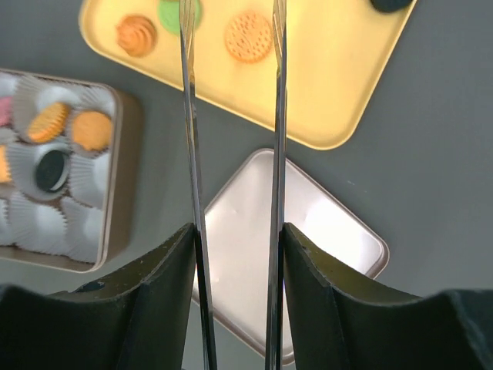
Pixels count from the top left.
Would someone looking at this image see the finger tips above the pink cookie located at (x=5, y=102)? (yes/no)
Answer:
No.
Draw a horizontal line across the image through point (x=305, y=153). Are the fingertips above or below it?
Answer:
Below.
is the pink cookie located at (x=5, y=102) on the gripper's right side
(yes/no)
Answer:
No.
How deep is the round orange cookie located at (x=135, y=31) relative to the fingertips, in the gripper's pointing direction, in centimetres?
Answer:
24.0 cm.
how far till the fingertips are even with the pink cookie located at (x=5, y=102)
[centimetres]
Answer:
19.5 cm.
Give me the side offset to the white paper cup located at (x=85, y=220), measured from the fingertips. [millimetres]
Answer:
Left: 173 mm.
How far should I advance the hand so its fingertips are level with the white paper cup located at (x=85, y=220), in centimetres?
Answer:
10.5 cm.
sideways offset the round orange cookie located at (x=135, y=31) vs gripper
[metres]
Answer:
Left: 0.109 m.
